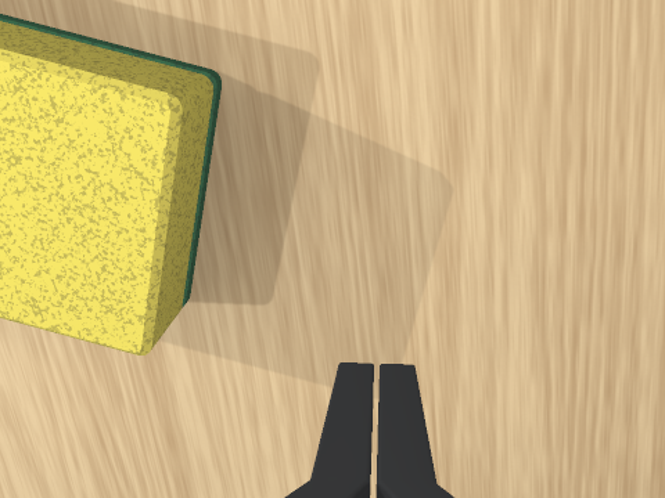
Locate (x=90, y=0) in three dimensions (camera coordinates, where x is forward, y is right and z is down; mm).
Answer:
(194, -61, -62)

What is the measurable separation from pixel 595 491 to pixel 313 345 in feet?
0.32

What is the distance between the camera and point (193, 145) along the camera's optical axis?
0.18m

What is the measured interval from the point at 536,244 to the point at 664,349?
0.156 ft

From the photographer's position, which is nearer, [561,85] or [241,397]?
[561,85]

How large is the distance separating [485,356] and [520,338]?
0.01 m

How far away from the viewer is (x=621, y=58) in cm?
17.7

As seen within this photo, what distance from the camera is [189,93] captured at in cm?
17.5

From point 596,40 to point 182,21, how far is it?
3.99 inches

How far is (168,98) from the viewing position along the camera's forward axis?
6.62 inches

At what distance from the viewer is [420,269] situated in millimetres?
208

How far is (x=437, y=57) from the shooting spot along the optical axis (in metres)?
0.18

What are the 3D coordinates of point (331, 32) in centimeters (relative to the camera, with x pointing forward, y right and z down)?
(18.7, 0.0, -5.3)

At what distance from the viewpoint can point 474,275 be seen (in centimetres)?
20.6

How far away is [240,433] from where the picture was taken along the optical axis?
0.24 meters

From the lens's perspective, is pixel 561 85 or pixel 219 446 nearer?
pixel 561 85
